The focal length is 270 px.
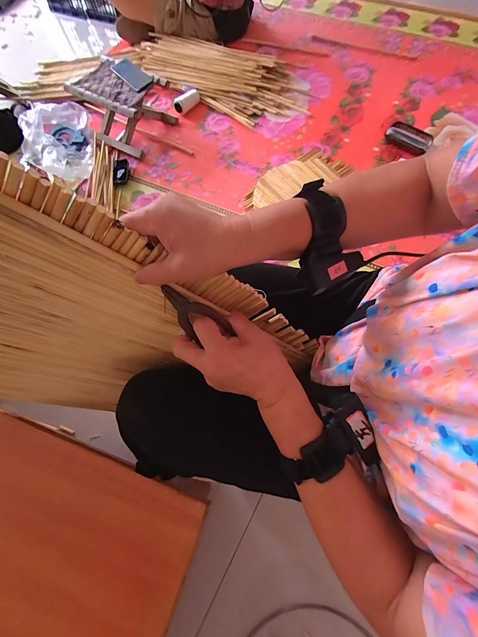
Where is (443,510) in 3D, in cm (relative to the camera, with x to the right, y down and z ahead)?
(13.8, 12.9, 18.4)

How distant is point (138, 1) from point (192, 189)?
803mm

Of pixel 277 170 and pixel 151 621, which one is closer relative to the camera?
pixel 151 621

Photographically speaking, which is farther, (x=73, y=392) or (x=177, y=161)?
(x=177, y=161)

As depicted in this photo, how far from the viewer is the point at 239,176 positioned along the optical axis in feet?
3.23

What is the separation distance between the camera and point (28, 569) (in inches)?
16.60

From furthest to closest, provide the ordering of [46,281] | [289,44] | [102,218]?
[289,44] → [46,281] → [102,218]

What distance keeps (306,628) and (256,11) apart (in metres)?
2.12

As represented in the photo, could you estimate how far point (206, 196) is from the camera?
952 mm

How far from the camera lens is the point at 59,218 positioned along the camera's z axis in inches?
8.86

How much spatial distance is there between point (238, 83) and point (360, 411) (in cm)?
128.7

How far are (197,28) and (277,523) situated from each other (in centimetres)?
178.7

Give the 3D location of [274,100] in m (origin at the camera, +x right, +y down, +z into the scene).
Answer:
(0.140, -0.849, 1.069)

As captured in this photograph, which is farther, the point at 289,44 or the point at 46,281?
the point at 289,44

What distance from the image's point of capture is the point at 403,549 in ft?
0.80

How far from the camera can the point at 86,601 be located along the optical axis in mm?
406

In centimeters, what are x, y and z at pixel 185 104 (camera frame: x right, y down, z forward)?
(-20.3, -81.9, 104.8)

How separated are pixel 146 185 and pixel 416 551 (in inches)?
43.50

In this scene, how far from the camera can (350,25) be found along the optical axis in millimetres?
1224

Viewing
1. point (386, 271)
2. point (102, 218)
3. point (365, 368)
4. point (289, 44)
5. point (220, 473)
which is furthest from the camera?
point (289, 44)

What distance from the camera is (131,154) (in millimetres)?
997

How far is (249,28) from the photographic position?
118.3 cm

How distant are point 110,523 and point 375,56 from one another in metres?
1.77
